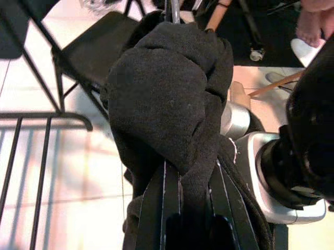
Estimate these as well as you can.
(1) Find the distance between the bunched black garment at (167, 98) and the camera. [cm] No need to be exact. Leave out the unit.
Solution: 9
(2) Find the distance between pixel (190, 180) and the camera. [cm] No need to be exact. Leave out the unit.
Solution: 8
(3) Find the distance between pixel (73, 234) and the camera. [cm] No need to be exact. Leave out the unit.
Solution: 77
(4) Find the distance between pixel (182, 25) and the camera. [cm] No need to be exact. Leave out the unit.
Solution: 12
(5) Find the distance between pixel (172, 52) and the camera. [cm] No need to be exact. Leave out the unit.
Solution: 10
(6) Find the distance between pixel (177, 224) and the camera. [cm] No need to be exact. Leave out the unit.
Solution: 7
